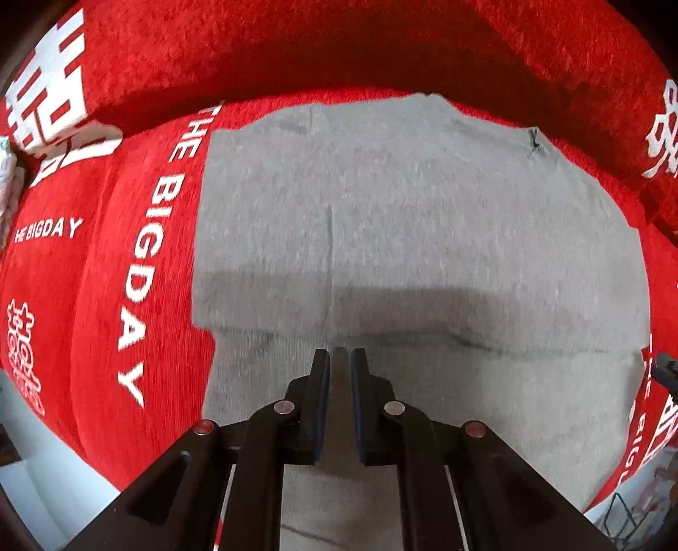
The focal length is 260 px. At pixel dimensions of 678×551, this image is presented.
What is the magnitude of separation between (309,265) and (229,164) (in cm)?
10.1

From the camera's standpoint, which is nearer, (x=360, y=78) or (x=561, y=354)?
(x=561, y=354)

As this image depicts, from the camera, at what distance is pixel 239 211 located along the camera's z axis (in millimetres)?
155

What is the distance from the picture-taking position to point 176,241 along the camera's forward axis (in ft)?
0.548

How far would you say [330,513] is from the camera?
0.404ft

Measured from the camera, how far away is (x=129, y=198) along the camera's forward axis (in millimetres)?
189

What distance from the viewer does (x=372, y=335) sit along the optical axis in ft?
0.456

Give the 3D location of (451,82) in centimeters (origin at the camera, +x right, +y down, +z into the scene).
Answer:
(9.9, -18.5, 16.6)

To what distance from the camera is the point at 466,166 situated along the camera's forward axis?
0.552 ft

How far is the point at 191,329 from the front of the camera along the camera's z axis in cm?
15.2

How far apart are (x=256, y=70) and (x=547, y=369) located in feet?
1.114

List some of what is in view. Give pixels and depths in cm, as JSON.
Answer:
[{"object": "red plush sofa cover", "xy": [127, 254], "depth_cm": 16.8}, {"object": "small grey knit garment", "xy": [424, 237], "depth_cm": 15.0}]

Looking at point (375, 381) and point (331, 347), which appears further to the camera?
point (331, 347)

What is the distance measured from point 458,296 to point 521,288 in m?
0.052

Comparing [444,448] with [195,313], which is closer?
[444,448]

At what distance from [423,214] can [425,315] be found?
6.3cm

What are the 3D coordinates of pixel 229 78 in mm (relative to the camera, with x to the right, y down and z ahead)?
(-105, -197, 171)

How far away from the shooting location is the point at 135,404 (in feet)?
0.466
